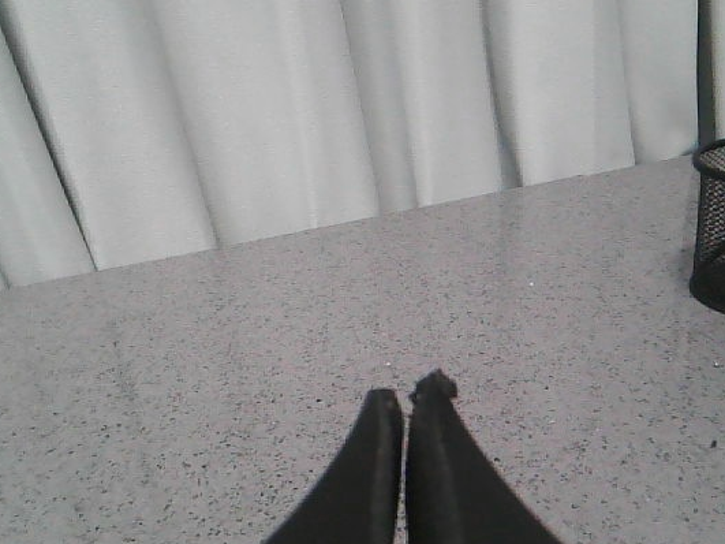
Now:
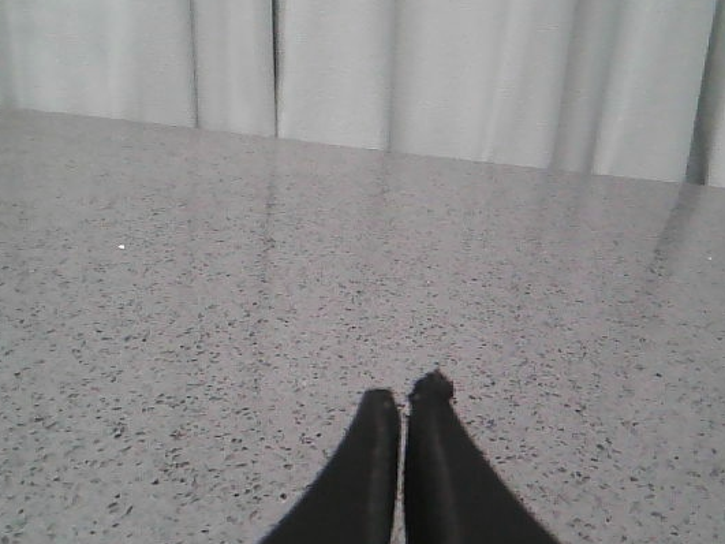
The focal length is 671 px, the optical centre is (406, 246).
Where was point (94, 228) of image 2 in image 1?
out of view
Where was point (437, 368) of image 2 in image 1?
hidden
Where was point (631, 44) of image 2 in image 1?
[414, 84]
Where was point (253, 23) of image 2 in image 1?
[31, 170]
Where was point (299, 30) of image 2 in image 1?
[83, 163]
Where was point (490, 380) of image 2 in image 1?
hidden
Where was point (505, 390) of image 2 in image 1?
hidden
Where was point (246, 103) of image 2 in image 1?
[52, 247]
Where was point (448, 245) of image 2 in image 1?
[292, 357]
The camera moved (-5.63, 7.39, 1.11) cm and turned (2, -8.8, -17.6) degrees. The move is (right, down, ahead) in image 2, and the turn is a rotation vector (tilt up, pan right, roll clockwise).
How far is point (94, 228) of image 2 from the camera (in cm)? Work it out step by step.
In image 1: out of view, so can't triangulate
Depth ≈ 39.7 cm
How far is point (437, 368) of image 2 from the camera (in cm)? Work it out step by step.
In image 1: hidden, so can't triangulate
Depth ≈ 30.0 cm
